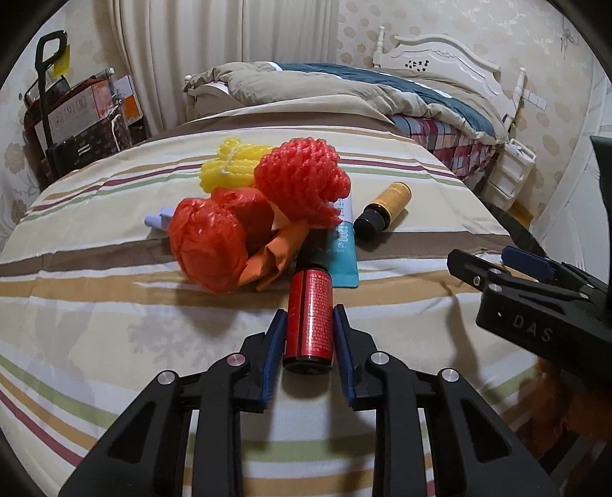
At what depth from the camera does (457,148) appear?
801mm

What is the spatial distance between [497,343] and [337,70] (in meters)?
1.602

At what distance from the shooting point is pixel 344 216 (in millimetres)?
169

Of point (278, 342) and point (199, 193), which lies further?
point (199, 193)

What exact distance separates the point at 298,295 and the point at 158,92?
196.6cm

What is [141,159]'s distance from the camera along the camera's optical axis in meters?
0.262

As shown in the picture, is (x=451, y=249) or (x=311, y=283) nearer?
(x=311, y=283)

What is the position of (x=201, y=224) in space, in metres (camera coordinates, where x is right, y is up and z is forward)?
(-0.051, 0.016, 0.105)

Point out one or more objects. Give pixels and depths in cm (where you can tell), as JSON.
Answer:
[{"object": "teal tube", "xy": [344, 249], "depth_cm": 15.6}, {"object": "amber bottle", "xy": [384, 210], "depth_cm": 16.6}, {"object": "crumpled red bag", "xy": [208, 249], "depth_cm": 10.4}, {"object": "red net ball", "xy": [301, 179]}, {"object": "striped cloth", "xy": [114, 306], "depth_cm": 12.0}, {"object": "yellow net", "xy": [226, 164]}]

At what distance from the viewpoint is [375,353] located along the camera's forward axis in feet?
0.252

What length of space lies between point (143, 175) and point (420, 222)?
31.9 centimetres

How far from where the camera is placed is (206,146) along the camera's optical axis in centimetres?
27.4

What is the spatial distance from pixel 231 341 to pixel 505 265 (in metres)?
0.230

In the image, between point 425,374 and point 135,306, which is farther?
point 135,306

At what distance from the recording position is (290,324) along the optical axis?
0.109 meters

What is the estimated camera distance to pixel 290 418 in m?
0.093

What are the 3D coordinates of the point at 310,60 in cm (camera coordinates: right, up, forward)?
(2.9, 194.2, 171.5)

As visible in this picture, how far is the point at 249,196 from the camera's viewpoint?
135mm
